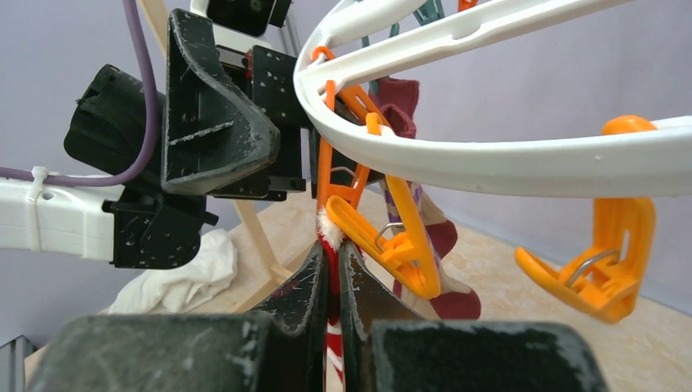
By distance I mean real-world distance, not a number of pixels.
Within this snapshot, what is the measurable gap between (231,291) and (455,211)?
0.46 m

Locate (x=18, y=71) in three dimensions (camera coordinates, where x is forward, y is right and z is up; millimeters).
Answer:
(544, -510, 197)

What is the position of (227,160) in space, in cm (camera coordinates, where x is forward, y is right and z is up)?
(15.5, -5.2, 1.7)

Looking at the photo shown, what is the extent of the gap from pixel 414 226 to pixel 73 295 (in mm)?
819

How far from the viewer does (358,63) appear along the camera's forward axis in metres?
0.17

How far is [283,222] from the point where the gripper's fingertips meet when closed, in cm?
66.2

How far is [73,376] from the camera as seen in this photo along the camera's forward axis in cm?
2.9

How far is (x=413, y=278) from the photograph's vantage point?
14.0 cm

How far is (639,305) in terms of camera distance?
470 mm

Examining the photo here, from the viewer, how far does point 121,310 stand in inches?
24.31

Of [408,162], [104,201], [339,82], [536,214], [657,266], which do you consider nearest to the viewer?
[408,162]

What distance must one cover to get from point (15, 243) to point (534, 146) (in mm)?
339

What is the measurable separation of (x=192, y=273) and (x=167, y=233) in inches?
14.74

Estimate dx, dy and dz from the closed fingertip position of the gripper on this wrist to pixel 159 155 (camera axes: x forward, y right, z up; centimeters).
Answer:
(10.2, -13.0, 5.1)

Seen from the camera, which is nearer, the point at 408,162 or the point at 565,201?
the point at 408,162

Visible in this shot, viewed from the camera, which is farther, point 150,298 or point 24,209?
point 150,298

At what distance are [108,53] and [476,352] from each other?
0.76 m

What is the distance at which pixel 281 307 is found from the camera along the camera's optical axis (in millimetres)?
78

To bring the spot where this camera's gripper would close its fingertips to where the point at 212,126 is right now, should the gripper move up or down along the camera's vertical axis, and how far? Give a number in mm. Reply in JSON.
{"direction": "up", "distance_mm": 55}

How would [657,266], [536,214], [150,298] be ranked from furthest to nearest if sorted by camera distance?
[150,298] > [536,214] > [657,266]

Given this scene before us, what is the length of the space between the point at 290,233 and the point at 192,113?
1.925 feet

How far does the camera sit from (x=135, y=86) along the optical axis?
241 millimetres

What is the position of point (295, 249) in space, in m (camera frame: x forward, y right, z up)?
(0.711, -0.101, -0.102)

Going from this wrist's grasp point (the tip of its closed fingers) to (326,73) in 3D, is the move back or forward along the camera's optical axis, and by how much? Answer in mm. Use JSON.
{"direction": "forward", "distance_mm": 24}

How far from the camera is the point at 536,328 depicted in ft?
0.11

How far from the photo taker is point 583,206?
501 millimetres
